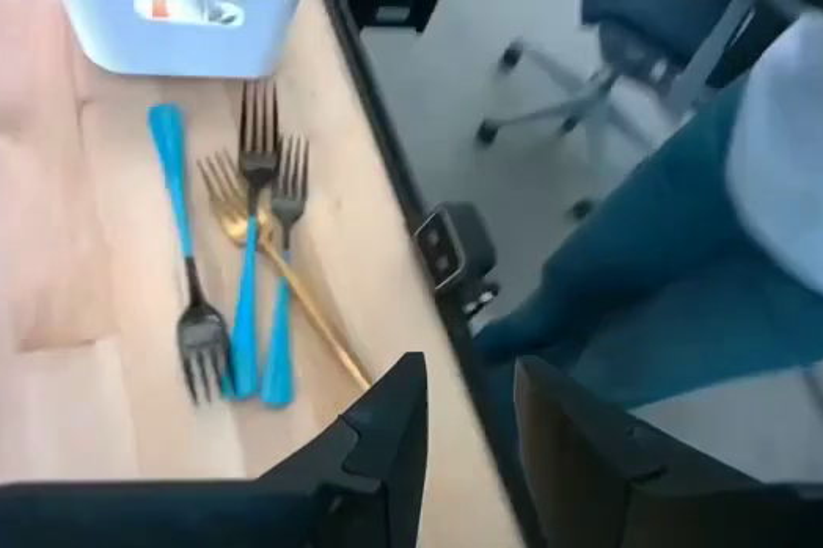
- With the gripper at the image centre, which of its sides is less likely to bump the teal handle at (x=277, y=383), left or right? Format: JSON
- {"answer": "right"}
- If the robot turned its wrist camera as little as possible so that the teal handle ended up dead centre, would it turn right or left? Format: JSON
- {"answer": "left"}
